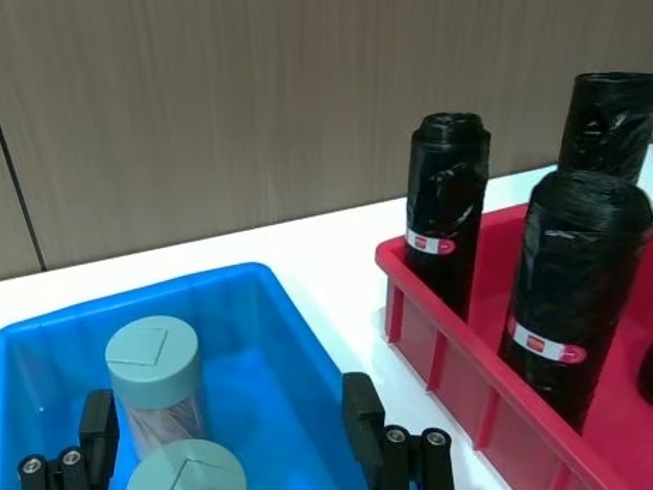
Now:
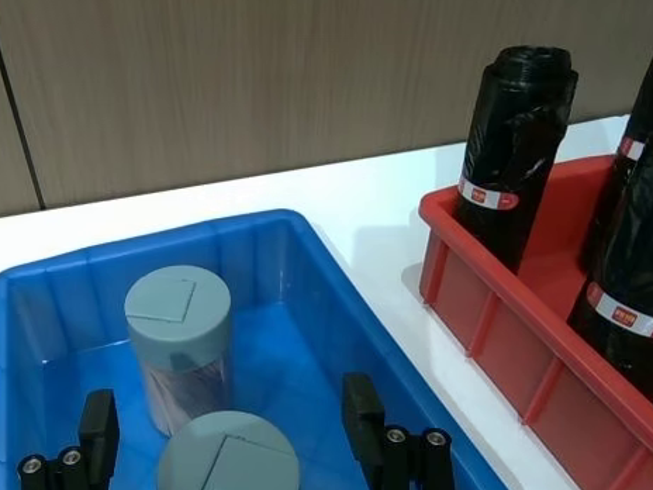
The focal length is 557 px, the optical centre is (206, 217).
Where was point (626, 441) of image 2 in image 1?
[550, 457]
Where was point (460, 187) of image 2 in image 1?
[406, 236]
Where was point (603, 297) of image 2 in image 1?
[517, 327]
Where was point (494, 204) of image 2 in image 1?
[435, 250]
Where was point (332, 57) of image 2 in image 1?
[300, 121]
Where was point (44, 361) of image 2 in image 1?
[40, 408]
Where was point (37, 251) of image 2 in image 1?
[37, 309]
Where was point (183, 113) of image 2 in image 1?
[168, 177]
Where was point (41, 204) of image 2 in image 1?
[42, 266]
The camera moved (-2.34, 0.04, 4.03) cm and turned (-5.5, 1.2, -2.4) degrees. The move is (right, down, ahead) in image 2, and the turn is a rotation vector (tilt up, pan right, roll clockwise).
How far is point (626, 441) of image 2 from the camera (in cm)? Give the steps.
In image 1: (550, 457)
Lens distortion: too large to triangulate
Depth ≈ 22.4 cm
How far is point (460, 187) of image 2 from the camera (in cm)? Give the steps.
In image 1: (406, 236)
Lens distortion: small
Without the rotation = (406, 236) rotated by (5.5, -1.2, 2.4) degrees = (393, 191)
Parallax in x = 393 − 460 = -67 px
Pixels from centre = 393 − 206 = 187 px
Depth = (focal length × move right − pixels from centre × move ahead) ÷ parallax = (557 × (-2.34) − 187 × 4.03) ÷ (-67) = (-1303.38 − 753.61) ÷ (-67) = -2056.99 ÷ (-67) = 30.7 cm
